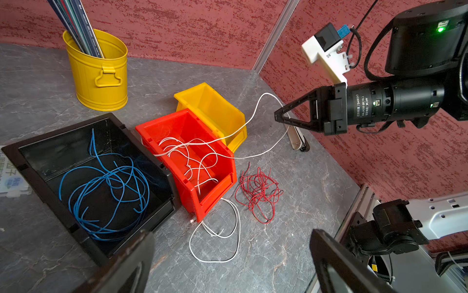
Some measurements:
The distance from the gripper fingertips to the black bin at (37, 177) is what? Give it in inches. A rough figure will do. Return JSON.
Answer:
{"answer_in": 9}
